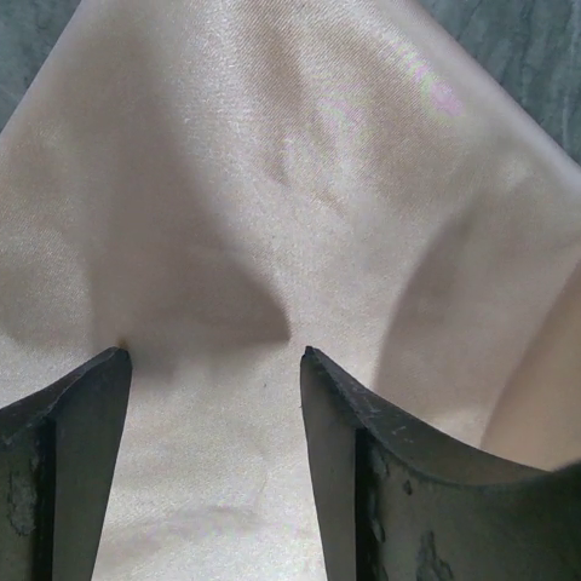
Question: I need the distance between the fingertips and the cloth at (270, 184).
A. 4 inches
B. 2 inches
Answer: B

